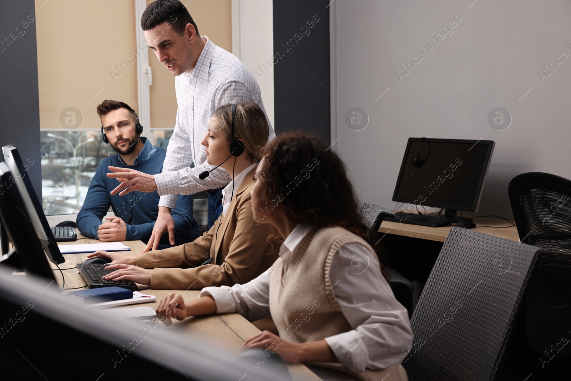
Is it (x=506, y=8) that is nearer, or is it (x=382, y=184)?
(x=506, y=8)

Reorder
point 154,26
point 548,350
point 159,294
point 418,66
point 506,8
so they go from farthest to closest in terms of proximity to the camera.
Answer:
point 418,66, point 506,8, point 154,26, point 548,350, point 159,294

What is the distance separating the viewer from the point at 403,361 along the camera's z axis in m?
1.25

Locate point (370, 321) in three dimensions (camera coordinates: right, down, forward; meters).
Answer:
(0.17, 0.25, 0.93)

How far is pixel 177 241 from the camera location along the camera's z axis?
7.93 ft

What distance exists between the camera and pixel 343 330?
101 centimetres

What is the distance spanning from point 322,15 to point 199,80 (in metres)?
1.94

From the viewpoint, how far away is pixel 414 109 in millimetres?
3137

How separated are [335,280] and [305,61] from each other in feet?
9.97

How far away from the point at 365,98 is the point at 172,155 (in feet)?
5.47

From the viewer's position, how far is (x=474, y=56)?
2748 millimetres

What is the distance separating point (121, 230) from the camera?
2.28 meters

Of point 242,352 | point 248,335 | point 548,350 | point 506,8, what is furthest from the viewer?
point 506,8

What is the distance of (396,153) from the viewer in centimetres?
328

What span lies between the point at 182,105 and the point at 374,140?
1.59 meters

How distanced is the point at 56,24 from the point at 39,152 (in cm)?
91

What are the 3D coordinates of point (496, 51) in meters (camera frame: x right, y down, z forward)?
(1.17, -0.77, 2.63)

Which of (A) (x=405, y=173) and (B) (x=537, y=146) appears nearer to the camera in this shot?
(B) (x=537, y=146)

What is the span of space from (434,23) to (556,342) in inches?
80.4

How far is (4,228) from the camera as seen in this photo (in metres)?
1.52

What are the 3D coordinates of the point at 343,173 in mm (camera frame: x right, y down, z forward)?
(138, -42, 1140)

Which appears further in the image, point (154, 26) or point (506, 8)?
point (506, 8)

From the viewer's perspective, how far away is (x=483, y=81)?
8.88 feet
